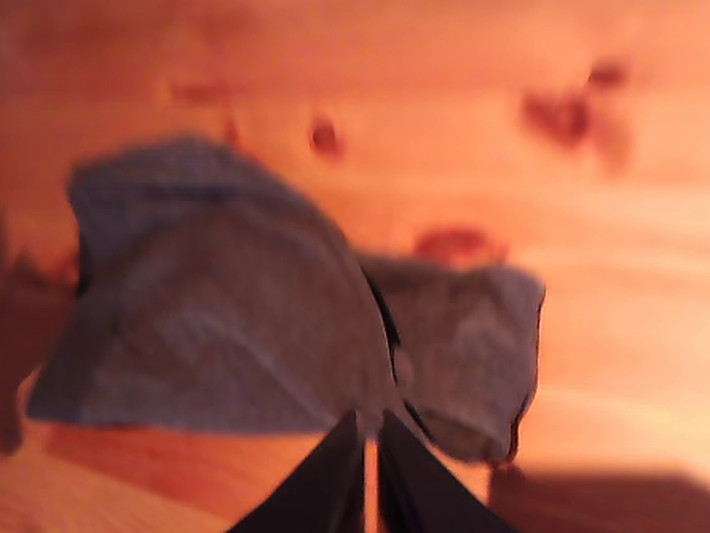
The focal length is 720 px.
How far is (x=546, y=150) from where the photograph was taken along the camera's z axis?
34.6cm

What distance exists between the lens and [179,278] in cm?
39.6

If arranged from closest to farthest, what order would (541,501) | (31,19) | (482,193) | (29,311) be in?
(541,501) → (482,193) → (29,311) → (31,19)

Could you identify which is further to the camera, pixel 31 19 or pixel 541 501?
pixel 31 19

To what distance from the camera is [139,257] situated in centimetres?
41.8

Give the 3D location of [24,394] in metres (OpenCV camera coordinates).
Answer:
(-0.204, 0.080, 0.451)

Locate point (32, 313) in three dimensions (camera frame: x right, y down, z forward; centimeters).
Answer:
(-21.0, 3.1, 47.4)

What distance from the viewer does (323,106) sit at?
0.42 metres

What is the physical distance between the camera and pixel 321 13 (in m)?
0.45

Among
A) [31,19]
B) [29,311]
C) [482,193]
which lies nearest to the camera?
[482,193]

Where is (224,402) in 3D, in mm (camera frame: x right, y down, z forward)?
(-67, 70, 372)

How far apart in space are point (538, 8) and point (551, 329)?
174 millimetres

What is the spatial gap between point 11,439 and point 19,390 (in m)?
0.03

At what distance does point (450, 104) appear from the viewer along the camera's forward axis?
0.38 m

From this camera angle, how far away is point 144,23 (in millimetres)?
539

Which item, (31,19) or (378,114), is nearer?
(378,114)

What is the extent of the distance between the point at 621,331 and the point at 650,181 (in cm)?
6.9

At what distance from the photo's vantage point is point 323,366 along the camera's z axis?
34.9 cm

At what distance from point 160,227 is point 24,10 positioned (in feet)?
1.09

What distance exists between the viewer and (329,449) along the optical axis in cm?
11.1

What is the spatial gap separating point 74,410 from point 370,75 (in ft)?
0.83

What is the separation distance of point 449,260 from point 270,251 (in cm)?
9.4
